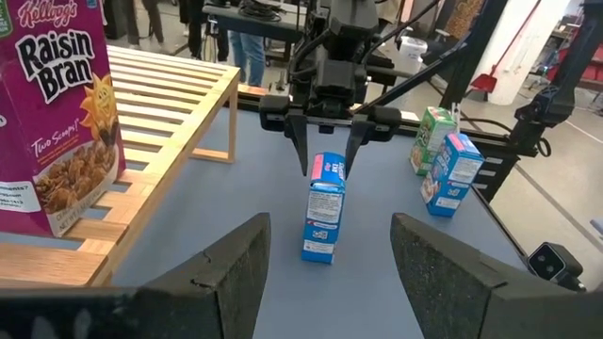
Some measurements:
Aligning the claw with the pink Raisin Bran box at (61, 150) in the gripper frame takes 13.4 centimetres left and 1.3 centimetres up.
